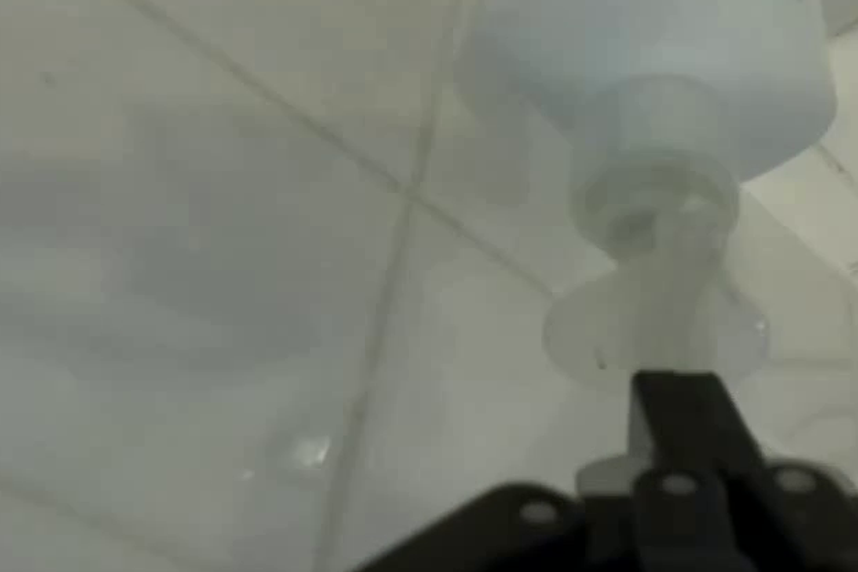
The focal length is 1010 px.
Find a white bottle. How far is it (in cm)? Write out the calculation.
Location: (653, 33)
Edges: (537, 108), (830, 76)
Size in the image = sqrt((830 - 537)**2 + (108 - 76)**2) = 295 px
True size ~ 5.6 cm
Depth = focal length * true size / size in the image = 1010 * 5.6 / 295 = 19.2 cm
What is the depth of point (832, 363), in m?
0.405
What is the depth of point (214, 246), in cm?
21.8
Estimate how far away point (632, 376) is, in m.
0.164
